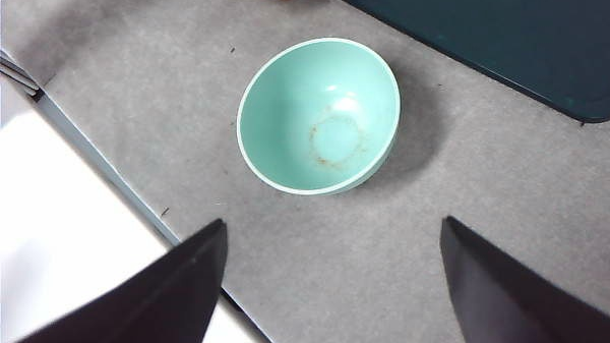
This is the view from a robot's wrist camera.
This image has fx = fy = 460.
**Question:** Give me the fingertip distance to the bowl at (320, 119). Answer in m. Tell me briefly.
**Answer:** 0.259 m.

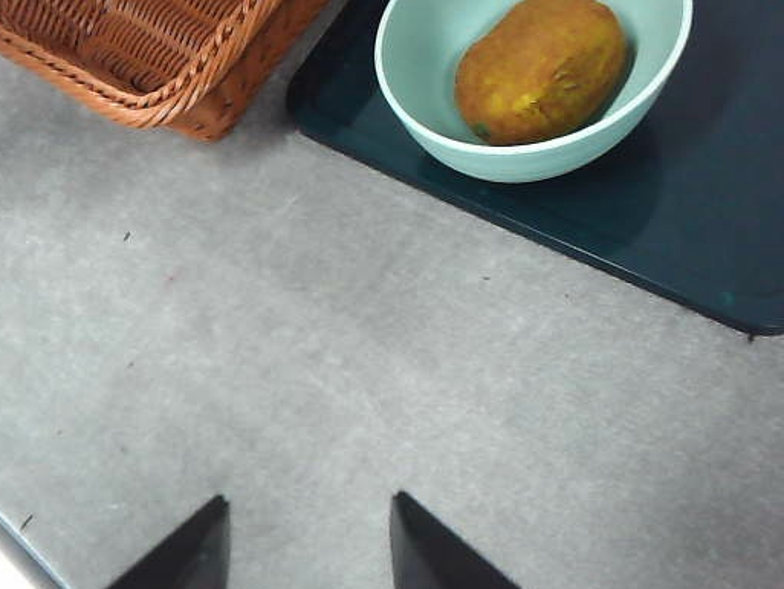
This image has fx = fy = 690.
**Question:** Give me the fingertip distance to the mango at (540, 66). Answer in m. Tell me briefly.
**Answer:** 0.231 m.

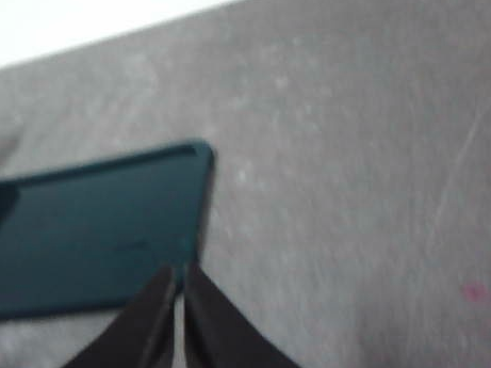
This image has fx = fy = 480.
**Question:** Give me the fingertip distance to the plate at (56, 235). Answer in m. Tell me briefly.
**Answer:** 0.265 m.

